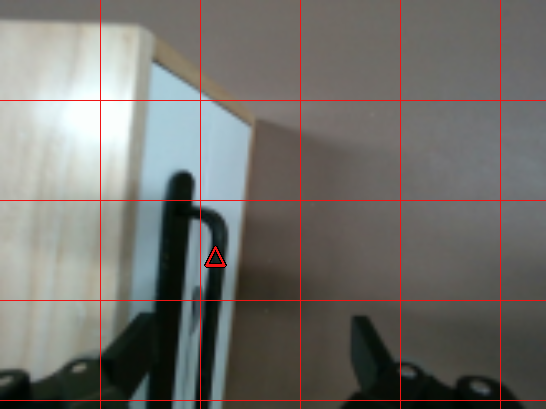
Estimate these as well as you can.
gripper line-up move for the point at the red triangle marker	2.6cm left, then 3.0cm up
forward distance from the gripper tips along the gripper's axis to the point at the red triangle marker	3.6cm
